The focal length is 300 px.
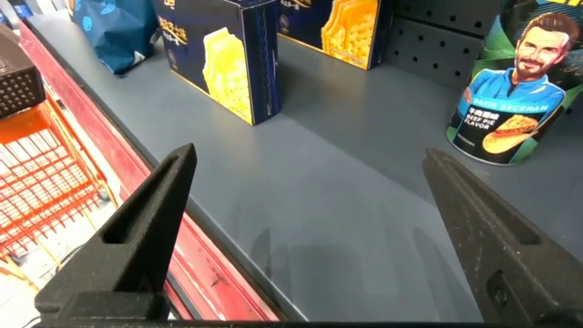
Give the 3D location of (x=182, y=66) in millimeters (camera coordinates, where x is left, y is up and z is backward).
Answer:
(136, 124, -374)

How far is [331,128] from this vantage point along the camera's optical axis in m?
0.313

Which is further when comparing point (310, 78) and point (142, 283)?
point (310, 78)

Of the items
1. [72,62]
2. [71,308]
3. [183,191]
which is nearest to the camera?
[71,308]

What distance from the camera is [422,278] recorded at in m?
0.202

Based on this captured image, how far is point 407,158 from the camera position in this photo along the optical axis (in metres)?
0.279

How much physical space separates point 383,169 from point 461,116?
0.095 m

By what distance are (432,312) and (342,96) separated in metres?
0.243

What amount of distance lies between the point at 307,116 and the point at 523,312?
275mm

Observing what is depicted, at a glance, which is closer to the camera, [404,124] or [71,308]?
[71,308]

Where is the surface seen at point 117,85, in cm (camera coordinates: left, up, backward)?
(22.2, 10.2, -37.8)

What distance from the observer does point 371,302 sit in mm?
194

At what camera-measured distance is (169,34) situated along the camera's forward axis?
35.2 centimetres

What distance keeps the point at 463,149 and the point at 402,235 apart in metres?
0.130

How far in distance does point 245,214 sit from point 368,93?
0.215m

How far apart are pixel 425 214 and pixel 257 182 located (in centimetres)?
14.1

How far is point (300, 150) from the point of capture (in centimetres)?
29.0

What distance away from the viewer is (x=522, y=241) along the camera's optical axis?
3.11 inches

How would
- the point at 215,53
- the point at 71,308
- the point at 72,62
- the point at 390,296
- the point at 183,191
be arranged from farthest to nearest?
the point at 72,62, the point at 215,53, the point at 390,296, the point at 183,191, the point at 71,308

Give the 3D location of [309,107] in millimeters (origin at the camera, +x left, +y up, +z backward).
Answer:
(-21, 64, -337)

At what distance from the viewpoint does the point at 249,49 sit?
0.265 metres

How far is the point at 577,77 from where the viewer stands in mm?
215

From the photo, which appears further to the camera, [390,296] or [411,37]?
[411,37]
